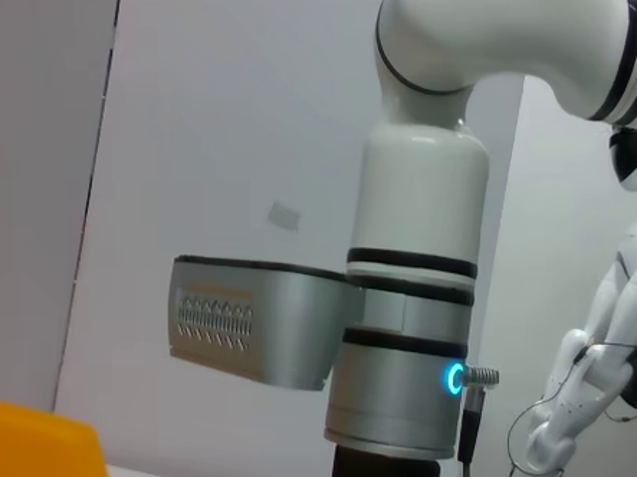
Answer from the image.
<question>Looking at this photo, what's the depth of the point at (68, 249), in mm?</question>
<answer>Roughly 861 millimeters.</answer>
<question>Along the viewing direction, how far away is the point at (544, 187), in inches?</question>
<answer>Roughly 101.5 inches.</answer>
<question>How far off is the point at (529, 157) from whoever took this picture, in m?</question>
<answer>Roughly 2.584 meters.</answer>
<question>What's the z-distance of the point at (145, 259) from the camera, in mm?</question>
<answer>Roughly 864 millimeters.</answer>
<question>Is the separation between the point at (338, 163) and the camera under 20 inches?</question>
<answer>No.</answer>
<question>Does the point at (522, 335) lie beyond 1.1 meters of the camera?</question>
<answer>Yes.</answer>
